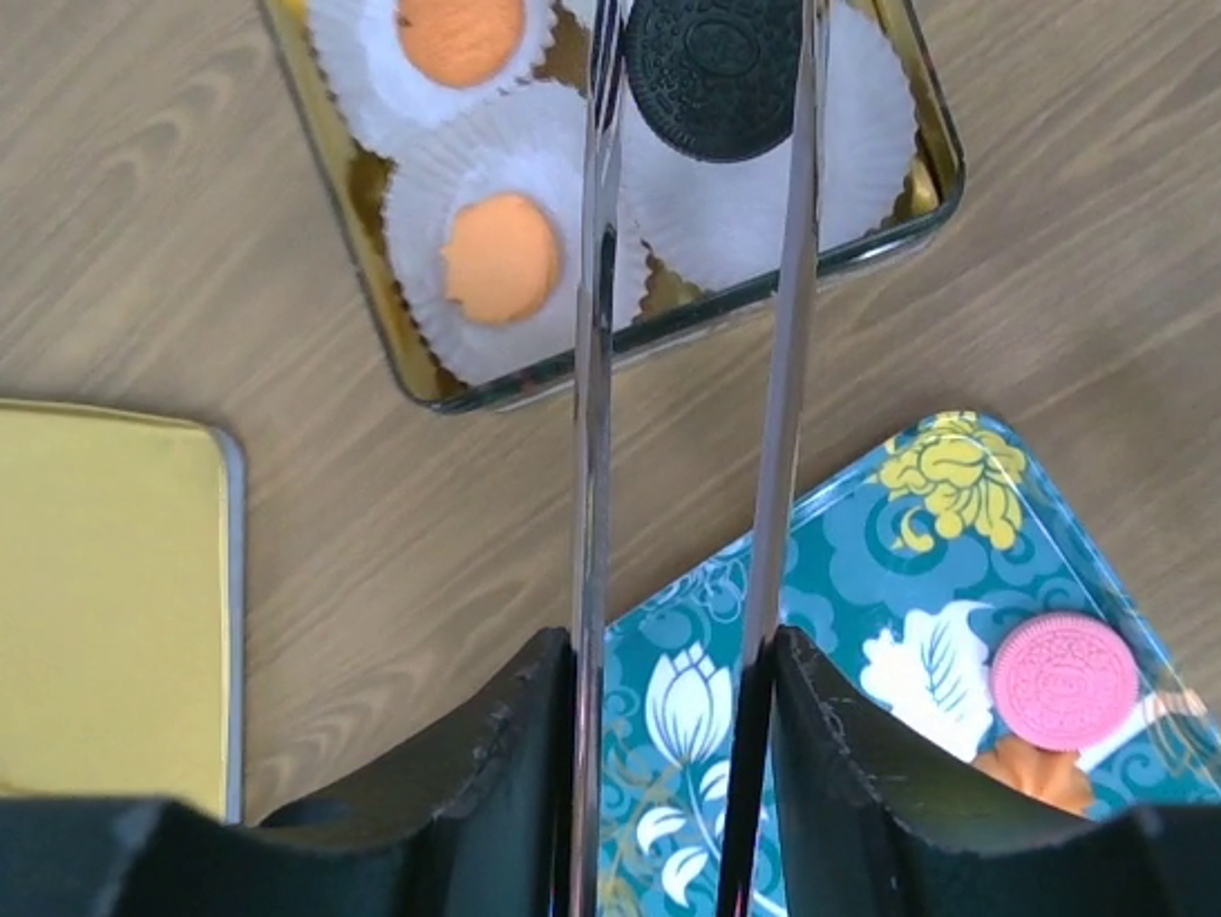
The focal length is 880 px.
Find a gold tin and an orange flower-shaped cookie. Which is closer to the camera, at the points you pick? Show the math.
Gold tin: at (680, 312), depth ≈ 24.6 cm
Orange flower-shaped cookie: at (1043, 772), depth ≈ 28.1 cm
Depths: 24.6 < 28.1
Closer: gold tin
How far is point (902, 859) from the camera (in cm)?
5.8
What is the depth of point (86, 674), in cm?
35.4
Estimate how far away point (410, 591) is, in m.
0.324
